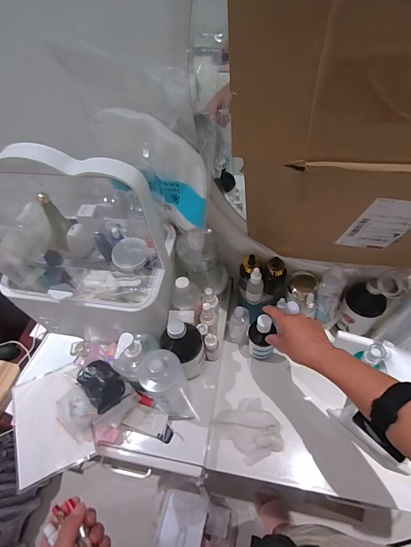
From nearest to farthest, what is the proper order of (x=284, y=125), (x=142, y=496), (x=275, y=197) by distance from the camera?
(x=284, y=125) < (x=275, y=197) < (x=142, y=496)

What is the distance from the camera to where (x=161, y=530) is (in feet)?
3.420

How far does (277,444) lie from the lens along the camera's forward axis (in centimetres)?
55.0

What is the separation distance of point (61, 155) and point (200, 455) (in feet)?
1.734

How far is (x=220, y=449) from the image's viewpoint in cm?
57.6

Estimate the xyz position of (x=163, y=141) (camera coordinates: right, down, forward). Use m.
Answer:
(-0.057, -0.179, 0.406)

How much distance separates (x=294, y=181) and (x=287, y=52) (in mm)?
129

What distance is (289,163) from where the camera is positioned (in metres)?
0.335

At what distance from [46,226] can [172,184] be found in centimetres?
28.0

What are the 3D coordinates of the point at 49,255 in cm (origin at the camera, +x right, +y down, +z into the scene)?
(-26.4, -3.0, 50.8)

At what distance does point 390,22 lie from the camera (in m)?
0.228

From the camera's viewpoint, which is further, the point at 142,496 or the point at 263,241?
the point at 142,496

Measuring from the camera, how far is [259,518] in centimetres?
108.7

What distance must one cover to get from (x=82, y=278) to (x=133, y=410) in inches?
10.28

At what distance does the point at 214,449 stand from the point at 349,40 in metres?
0.628

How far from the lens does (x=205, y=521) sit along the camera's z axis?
1024 millimetres

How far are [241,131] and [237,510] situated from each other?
1.301m

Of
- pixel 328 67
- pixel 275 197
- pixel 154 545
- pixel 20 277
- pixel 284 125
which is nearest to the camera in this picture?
pixel 328 67

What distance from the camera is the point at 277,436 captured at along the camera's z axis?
0.560 m

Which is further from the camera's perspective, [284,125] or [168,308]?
[168,308]

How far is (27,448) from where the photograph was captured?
53.0 centimetres

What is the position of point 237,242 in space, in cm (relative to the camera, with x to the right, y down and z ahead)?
(6.5, -6.3, 61.1)

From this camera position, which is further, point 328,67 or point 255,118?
point 255,118
